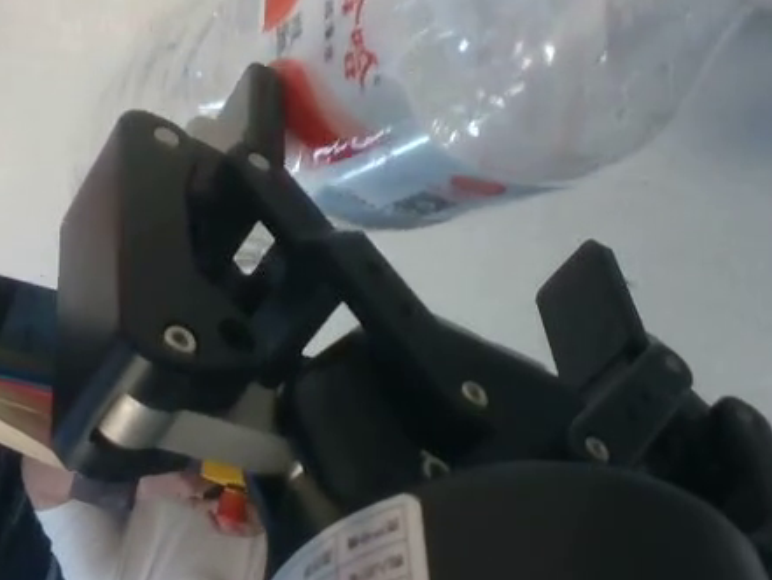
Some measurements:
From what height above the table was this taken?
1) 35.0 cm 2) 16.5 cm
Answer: 2
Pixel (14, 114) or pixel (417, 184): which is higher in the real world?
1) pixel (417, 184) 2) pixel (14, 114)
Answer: 1
